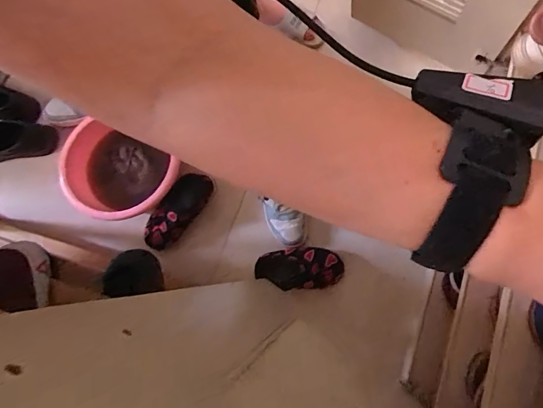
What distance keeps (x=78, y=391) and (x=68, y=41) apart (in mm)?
491

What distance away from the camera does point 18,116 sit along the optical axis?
1.075m

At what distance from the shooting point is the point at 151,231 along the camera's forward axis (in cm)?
98.5

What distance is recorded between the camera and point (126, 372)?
2.126ft

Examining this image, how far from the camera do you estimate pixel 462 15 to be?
0.715 m

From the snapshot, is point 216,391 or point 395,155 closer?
point 395,155

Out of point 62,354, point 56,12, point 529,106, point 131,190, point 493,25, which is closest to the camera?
point 56,12

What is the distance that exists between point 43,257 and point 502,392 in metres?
0.616

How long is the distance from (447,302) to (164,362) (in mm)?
521

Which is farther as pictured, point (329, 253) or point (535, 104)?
point (329, 253)

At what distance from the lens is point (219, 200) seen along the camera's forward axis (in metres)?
1.023

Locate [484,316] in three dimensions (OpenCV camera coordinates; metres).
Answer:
(0.339, 0.178, 0.623)

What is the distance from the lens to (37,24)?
15.2cm

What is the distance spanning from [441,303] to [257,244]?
42.5 centimetres

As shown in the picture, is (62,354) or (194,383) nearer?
(62,354)

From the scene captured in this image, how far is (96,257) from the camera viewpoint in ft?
3.505

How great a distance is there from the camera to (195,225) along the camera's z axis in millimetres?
1010

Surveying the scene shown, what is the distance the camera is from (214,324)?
83.9 centimetres

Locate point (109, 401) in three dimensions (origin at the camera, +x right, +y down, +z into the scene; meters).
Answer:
(-0.196, 0.245, 0.597)

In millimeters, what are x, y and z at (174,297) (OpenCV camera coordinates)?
(-167, 164, 811)

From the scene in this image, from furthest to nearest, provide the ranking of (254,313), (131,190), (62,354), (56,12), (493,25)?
(131,190), (254,313), (493,25), (62,354), (56,12)

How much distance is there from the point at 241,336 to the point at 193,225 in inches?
11.42

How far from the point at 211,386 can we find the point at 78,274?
296 mm
